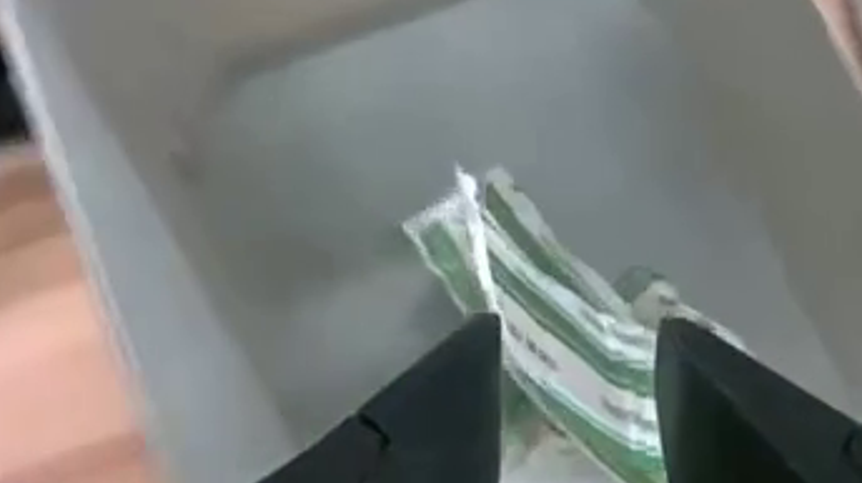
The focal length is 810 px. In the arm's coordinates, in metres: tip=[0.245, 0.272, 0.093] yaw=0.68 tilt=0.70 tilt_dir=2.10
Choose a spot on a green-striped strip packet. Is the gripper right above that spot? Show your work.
Green-striped strip packet: pixel (555, 334)
Going straight down, the gripper lands at: (524, 417)
Offset right in the picture: about 0.005 m
Offset up in the picture: about 0.016 m
Picture right, in the arm's axes = (cos(yaw), sin(yaw)) = (cos(0.68), sin(0.68)) = (0.778, 0.629)
Picture up, in the arm's axes = (-sin(yaw), cos(yaw)) = (-0.629, 0.778)
Move = offset right * picture right + offset up * picture up = 0.005 * (0.778, 0.629) + 0.016 * (-0.629, 0.778) = (-0.006, 0.016) m
Goal = tip + move = (0.245, 0.272) + (-0.006, 0.016) = (0.239, 0.288) m
Length of the move = sqrt((-0.006)^2 + 0.016^2) = 0.017 m
Lined up (within 0.02 m)? 0.017 < 0.02, so yes
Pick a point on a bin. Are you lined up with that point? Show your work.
Bin: pixel (181, 43)
Going straight down, the gripper lands at: (524, 417)
Offset right in the picture: about -0.071 m
Offset up in the picture: about 0.069 m
Picture right, in the arm's axes = (cos(yaw), sin(yaw)) = (cos(0.68), sin(0.68)) = (0.778, 0.629)
Picture up, in the arm's axes = (-sin(yaw), cos(yaw)) = (-0.629, 0.778)
Move = offset right * picture right + offset up * picture up = -0.071 * (0.778, 0.629) + 0.069 * (-0.629, 0.778) = (-0.099, 0.009) m
Goal = tip + move = (0.245, 0.272) + (-0.099, 0.009) = (0.146, 0.281) m
Length of the move = sqrt((-0.099)^2 + 0.009^2) = 0.099 m
Lined up (within 0.02 m)? 0.099 >= 0.02, so no
